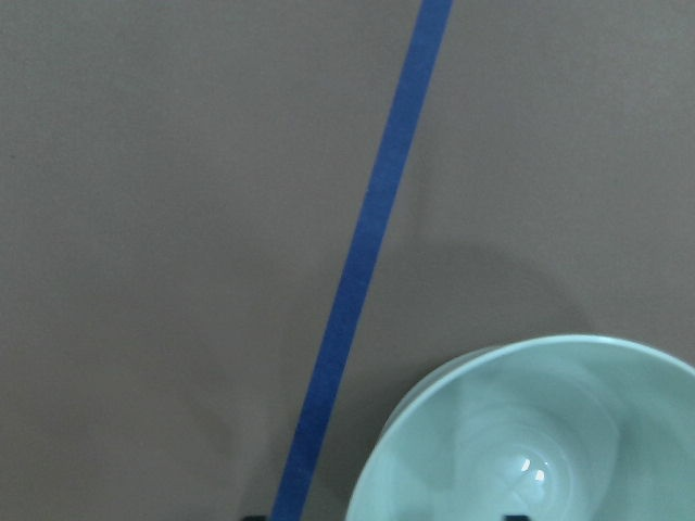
The z-distance from the camera to pixel (456, 490) is 178 mm.
The distance from pixel (294, 38) to pixel (43, 241) is 111 mm.
Looking through the camera, pixel (652, 264) is about 182 mm away.
